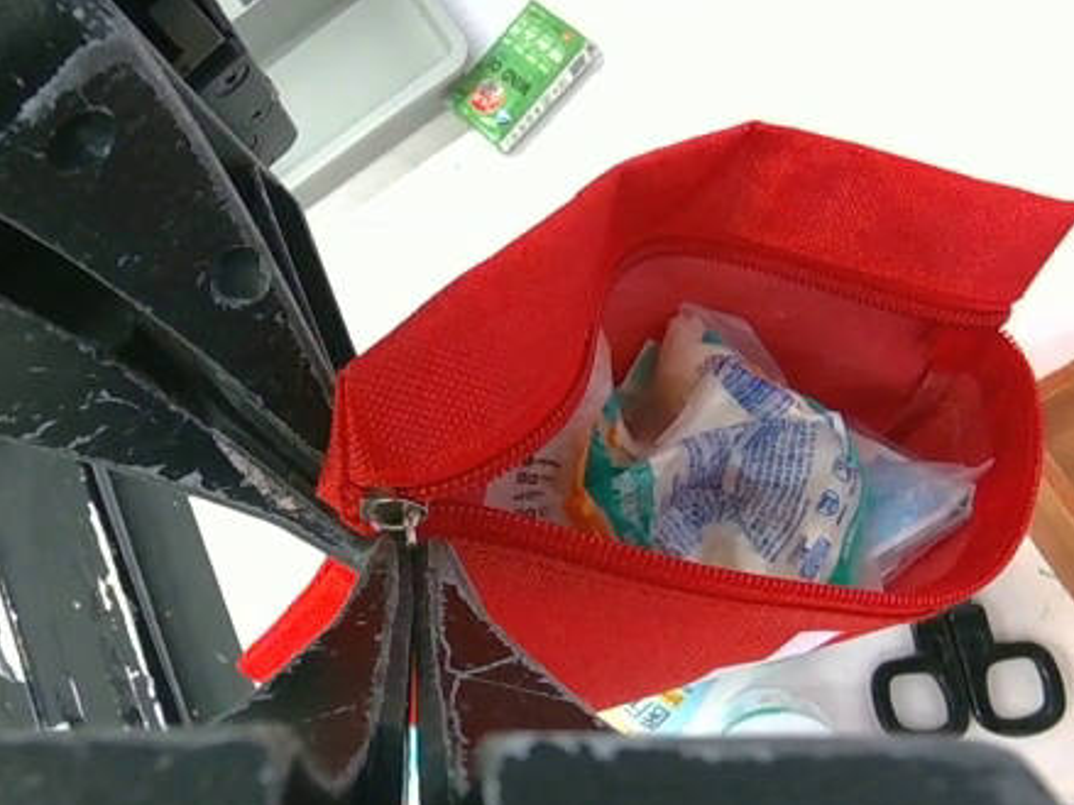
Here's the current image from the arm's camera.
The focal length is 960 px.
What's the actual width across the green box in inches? 1.5
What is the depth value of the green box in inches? 15.8
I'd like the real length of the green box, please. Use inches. 2.3
